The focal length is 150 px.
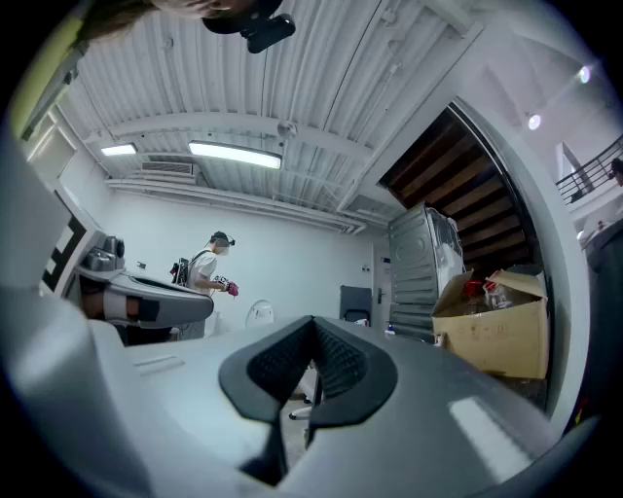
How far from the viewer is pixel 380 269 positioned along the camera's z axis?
3041 mm

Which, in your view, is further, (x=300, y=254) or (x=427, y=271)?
(x=300, y=254)

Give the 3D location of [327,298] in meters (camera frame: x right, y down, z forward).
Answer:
(0.253, 0.952, 2.562)

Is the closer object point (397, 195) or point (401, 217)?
point (401, 217)

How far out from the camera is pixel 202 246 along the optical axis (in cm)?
222.2

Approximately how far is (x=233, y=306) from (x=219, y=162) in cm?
230.8

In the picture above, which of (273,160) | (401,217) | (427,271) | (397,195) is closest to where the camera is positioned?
(427,271)

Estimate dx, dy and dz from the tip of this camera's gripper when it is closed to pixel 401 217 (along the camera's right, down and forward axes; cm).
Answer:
(86.7, -32.9, 119.3)

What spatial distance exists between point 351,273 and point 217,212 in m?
2.871

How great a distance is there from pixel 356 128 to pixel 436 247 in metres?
1.477

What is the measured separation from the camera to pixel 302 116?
1.288 meters

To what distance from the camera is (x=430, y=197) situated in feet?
5.180

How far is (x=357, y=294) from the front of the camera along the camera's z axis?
2547 millimetres

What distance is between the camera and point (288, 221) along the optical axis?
2827mm

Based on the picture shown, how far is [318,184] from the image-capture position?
2.311 metres

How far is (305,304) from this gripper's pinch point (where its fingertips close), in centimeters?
251.1

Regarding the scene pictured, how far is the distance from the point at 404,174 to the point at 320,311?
2.472 meters

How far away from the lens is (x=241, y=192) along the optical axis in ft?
8.567

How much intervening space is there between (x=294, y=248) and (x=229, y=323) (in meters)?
1.692

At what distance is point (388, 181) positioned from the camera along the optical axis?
1.832 meters

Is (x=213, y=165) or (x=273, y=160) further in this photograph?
(x=213, y=165)

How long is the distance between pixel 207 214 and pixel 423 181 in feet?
11.448

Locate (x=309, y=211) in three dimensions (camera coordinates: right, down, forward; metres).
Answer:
(-0.076, -0.579, 2.451)

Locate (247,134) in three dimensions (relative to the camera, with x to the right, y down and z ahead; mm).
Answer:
(-827, -1397, 1498)

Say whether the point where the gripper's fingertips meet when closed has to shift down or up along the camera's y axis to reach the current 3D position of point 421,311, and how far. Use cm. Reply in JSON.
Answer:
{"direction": "down", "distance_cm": 44.7}

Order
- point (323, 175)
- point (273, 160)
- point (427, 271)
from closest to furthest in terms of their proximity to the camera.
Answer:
point (427, 271), point (273, 160), point (323, 175)

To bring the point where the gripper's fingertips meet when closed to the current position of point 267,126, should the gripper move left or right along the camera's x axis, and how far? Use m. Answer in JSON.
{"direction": "left", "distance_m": 0.482}
